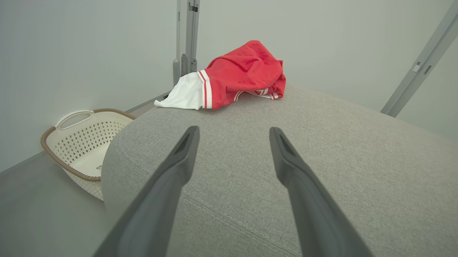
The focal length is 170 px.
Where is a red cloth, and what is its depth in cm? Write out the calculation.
Position in the image: (245, 70)
Edges: (202, 80), (282, 66)
Span in pixels = √((282 - 202)² + (80 - 66)²) = 81 px
Actual span ≈ 18.7 cm
Depth = focal length × actual span / span in pixels = 170 × 18.7 / 81 = 39.2 cm
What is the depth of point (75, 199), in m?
0.450
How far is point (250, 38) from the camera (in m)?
0.845
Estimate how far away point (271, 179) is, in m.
0.241
